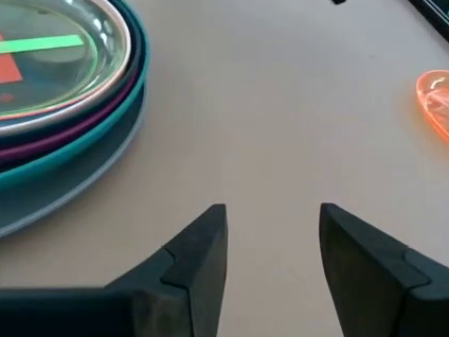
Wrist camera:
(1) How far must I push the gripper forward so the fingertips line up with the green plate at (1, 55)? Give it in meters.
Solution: Around 0.129 m.
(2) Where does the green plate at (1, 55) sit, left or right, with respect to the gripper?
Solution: Left.
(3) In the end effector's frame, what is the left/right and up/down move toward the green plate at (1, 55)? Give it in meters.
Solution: Left: 0.160 m / up: 0.047 m.
